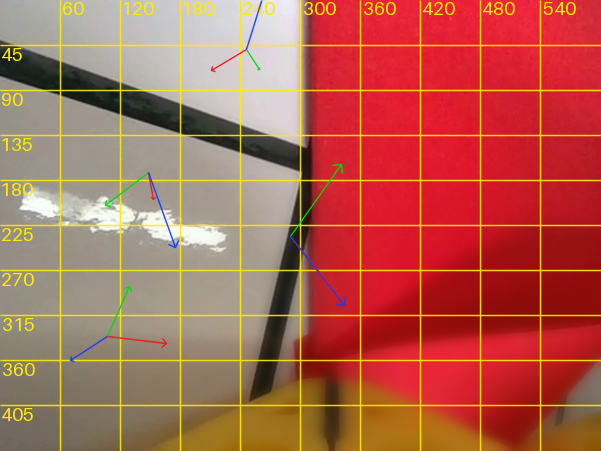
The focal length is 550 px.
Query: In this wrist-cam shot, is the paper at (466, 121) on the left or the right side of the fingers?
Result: right
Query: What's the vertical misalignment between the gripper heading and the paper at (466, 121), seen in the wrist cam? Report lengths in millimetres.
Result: 38 up
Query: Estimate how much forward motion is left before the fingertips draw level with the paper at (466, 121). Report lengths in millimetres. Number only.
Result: 39
